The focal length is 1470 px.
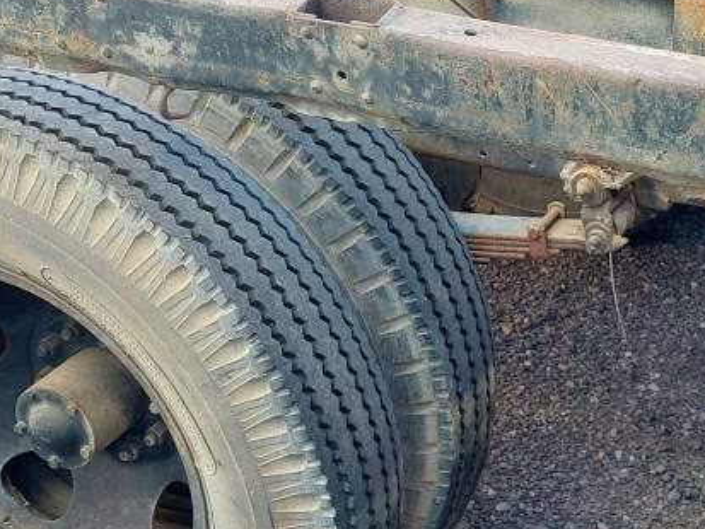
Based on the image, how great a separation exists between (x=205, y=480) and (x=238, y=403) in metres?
0.17

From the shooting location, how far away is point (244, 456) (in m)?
2.17

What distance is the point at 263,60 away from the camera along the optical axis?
205cm

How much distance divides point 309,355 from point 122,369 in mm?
479

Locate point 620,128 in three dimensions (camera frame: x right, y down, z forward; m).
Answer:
(0.34, -0.17, 1.83)

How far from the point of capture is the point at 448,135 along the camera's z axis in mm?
1997

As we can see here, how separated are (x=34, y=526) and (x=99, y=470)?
146 mm

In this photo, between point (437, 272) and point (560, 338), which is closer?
point (437, 272)

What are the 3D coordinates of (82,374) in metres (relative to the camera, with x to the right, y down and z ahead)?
(-0.43, 0.18, 2.52)

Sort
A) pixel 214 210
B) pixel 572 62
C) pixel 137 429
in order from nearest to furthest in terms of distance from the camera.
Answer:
pixel 572 62, pixel 214 210, pixel 137 429

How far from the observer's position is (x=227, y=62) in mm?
2089

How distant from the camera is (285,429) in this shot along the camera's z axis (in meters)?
2.13

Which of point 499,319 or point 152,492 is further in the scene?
point 499,319

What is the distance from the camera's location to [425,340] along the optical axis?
2.42 m

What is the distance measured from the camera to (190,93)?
8.04ft

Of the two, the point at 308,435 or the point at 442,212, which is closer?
the point at 308,435

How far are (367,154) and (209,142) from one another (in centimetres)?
26

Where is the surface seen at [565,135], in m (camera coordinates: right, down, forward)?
(0.27, -0.17, 1.88)

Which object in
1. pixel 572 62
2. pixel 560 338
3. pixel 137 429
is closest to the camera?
pixel 572 62

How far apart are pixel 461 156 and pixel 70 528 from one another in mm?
977

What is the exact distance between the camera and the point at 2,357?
280cm

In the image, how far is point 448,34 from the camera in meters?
1.92

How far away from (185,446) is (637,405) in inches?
53.9
